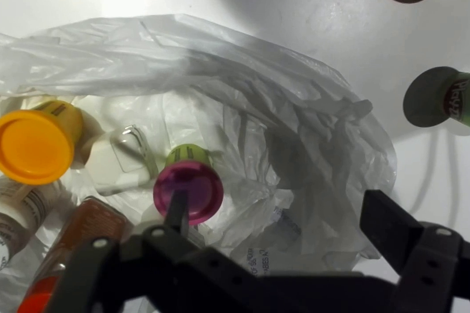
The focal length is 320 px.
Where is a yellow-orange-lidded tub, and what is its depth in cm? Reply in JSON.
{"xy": [33, 145], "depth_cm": 21.2}
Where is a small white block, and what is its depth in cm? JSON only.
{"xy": [119, 160], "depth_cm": 24.5}
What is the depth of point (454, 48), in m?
0.263
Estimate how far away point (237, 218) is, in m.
0.299
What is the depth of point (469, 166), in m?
0.311
